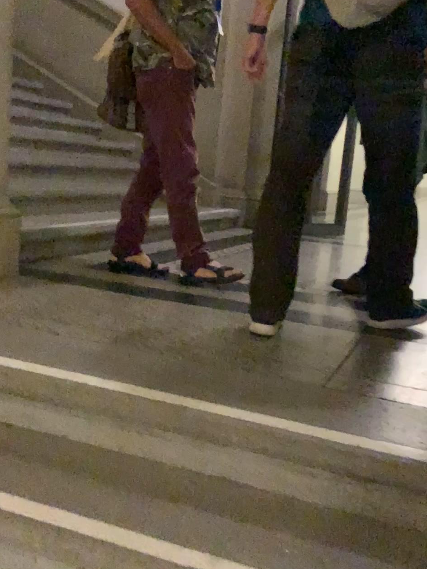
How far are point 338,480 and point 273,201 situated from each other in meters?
1.06

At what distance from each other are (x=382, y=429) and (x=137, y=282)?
5.18 feet

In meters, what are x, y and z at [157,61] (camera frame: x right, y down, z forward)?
(-0.23, -0.92, 2.97)

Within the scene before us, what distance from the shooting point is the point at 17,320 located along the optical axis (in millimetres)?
2151

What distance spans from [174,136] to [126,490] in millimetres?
1891

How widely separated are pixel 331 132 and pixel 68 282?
1149 millimetres

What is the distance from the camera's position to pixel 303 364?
6.51 ft

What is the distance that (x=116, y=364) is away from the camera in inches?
71.3

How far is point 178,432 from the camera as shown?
5.26 feet

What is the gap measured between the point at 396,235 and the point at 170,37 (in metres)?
1.25

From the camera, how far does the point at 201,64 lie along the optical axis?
3059 mm

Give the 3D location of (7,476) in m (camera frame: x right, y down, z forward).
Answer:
(-0.42, 0.39, 1.49)

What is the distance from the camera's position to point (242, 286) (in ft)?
9.78

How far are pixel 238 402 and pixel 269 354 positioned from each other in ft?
1.48

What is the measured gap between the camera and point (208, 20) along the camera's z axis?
118 inches

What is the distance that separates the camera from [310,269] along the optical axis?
10.7 ft

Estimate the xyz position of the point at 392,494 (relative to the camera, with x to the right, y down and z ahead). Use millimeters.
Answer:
(352, 412, 1467)

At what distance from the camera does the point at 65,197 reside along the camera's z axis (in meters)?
4.09
